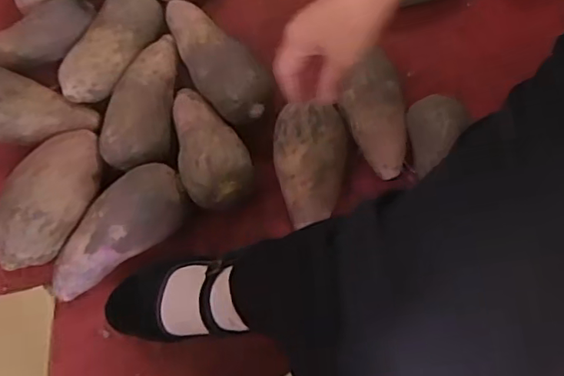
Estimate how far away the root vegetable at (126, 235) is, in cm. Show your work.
Endpoints: (52, 280), (185, 192)
Actual size ≈ 17.4 cm
Size in pixels = √((185 − 52)² + (280 − 192)²) = 159 px
Focal length ≈ 550 px
Depth = focal length × actual size ÷ size in pixels = 550 × 17.4 ÷ 159 = 60.2 cm
